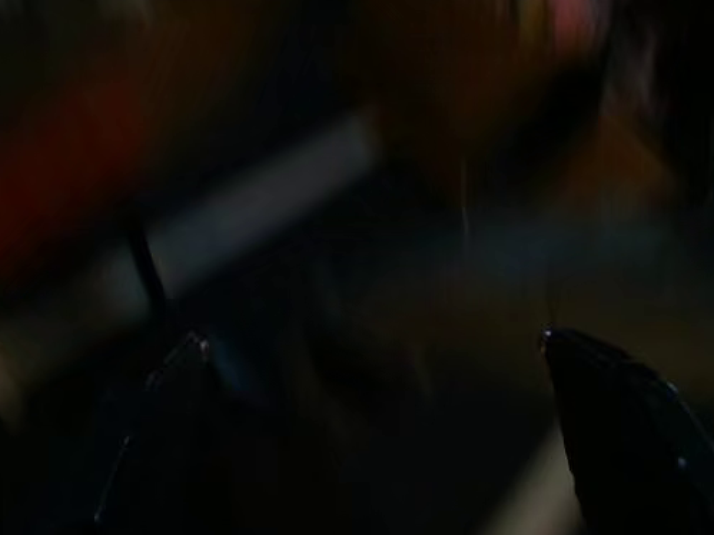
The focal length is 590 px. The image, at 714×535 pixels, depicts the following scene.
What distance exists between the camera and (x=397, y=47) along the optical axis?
35.80 inches

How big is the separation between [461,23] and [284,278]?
1.480 ft

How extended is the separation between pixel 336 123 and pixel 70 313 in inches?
20.60

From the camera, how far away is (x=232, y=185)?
0.892m

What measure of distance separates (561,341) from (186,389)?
0.068 meters

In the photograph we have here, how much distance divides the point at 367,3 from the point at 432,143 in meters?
0.249

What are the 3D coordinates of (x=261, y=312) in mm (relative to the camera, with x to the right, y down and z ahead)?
(-141, 66, 843)

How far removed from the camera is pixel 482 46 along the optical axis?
2.740 feet

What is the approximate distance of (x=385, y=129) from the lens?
1008mm

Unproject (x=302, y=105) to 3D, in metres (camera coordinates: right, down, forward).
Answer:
(-0.094, -0.276, 0.985)

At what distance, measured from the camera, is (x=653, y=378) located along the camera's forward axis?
88 mm

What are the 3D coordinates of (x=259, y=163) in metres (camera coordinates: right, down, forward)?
(-0.157, -0.166, 0.924)

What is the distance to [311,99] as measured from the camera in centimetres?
99.4

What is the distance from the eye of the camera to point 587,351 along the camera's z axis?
99mm

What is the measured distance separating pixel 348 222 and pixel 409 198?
121 mm

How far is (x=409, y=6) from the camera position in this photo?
88.1 cm

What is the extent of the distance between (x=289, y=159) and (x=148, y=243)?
0.266 m

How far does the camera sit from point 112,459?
2.83 inches
